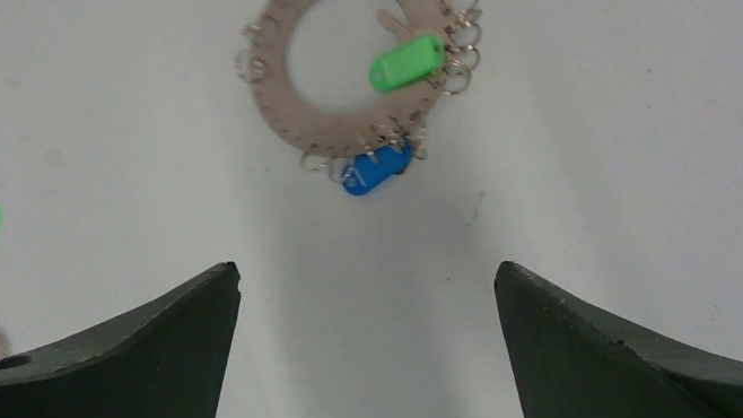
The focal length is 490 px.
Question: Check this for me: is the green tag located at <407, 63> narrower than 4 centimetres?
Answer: yes

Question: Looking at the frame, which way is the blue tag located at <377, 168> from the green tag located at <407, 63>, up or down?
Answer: down

